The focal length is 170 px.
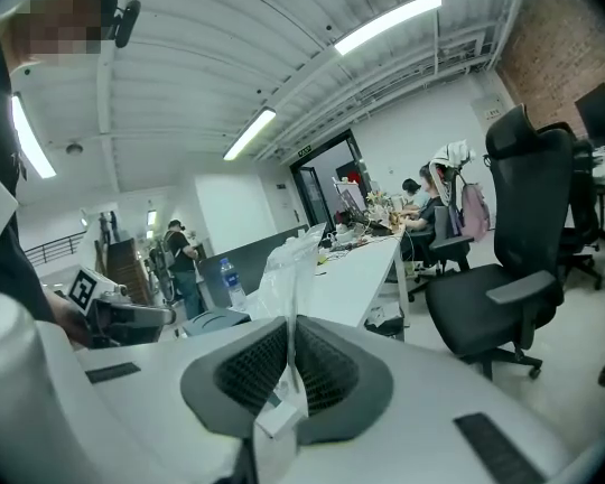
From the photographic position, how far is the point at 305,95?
6.949ft

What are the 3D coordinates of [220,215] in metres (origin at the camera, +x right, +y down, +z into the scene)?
(-1.391, -0.438, 2.644)

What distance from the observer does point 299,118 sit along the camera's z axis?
2.621 m

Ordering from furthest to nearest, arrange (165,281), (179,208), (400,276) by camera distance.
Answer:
1. (179,208)
2. (165,281)
3. (400,276)

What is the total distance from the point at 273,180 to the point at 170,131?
241.6 centimetres

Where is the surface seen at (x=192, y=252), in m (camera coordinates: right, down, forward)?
(-1.594, 0.169, 2.171)

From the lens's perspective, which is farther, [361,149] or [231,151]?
[361,149]

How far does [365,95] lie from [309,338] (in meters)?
3.672

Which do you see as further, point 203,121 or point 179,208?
point 179,208

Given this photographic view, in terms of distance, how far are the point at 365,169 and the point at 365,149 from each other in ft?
1.405

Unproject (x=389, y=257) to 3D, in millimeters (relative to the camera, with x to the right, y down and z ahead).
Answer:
(402, 72, 740)

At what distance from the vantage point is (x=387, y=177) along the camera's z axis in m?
3.106

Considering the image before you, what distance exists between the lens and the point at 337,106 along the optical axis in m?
2.571

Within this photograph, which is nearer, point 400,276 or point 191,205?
point 400,276

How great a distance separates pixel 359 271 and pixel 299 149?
3.445 m

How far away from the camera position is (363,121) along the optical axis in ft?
9.723

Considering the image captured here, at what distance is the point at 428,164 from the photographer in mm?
1133

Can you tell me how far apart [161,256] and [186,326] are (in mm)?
2309

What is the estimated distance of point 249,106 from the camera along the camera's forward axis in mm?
1969

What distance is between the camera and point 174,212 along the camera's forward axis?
3.320 m

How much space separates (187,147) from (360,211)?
283.6 cm

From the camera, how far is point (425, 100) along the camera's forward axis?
2.142 metres

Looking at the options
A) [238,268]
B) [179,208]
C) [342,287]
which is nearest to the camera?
[342,287]
